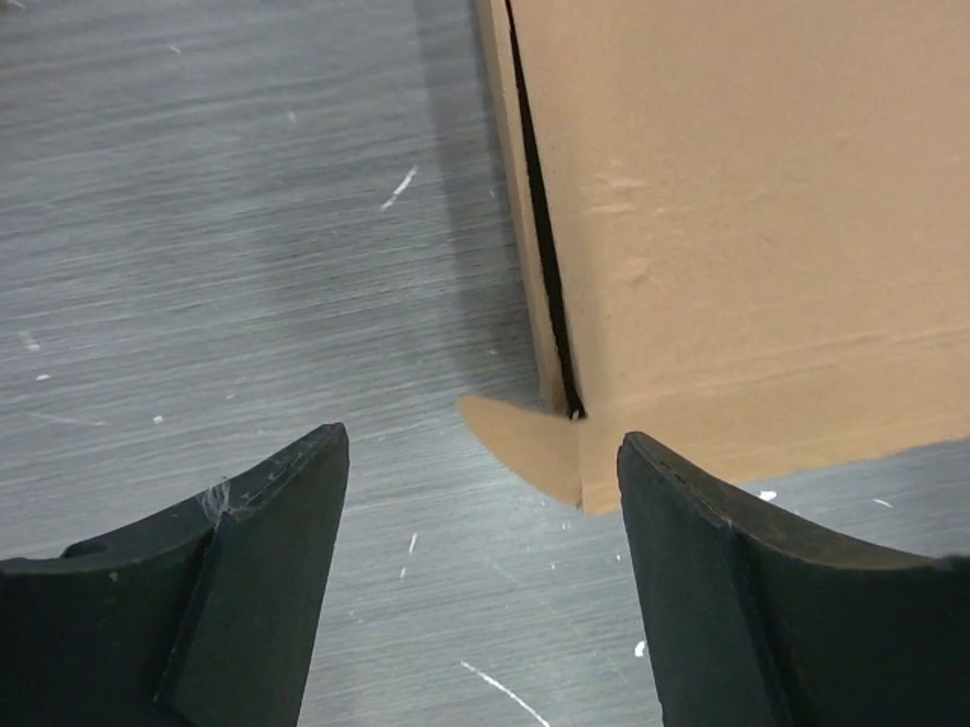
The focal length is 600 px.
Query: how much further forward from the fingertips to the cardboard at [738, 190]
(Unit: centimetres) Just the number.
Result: 10.3
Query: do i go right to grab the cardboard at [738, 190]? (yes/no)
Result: yes
